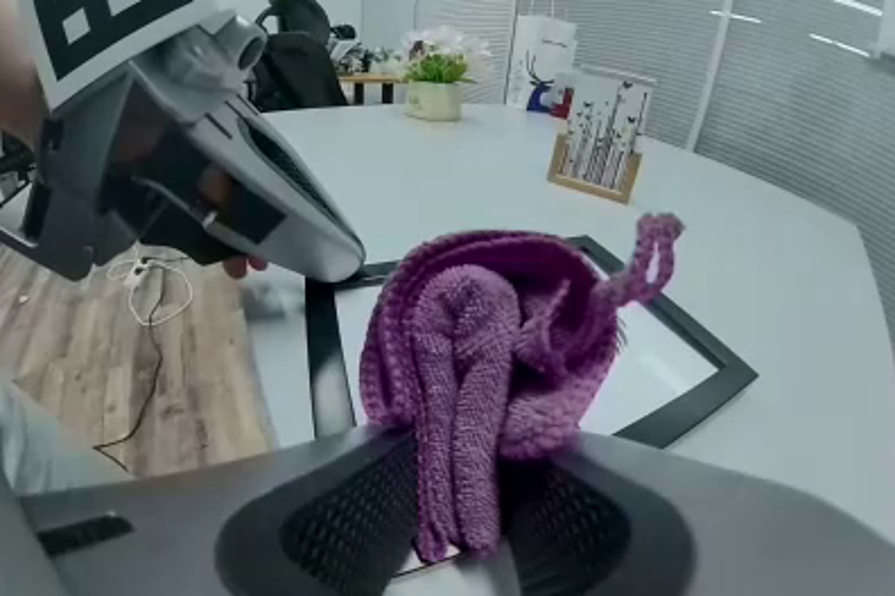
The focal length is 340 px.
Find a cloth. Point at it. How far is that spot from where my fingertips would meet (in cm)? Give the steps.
Where the fingertips would meet: pixel (438, 420), depth: about 10.7 cm
Cloth: pixel (478, 342), depth: about 8.9 cm
Ahead = object depth - fingertip depth = 8.9 - 10.7 = -1.8 cm
Right of the fingertips: about 1.2 cm
Down from the fingertips: about -3.1 cm
Distance = sqrt(ahead^2 + right^2 + down^2) = sqrt((-1.8)^2 + 1.2^2 + (-3.1)^2) = 3.8 cm
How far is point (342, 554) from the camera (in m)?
0.060
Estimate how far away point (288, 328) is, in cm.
16.5
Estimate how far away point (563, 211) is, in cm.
32.8
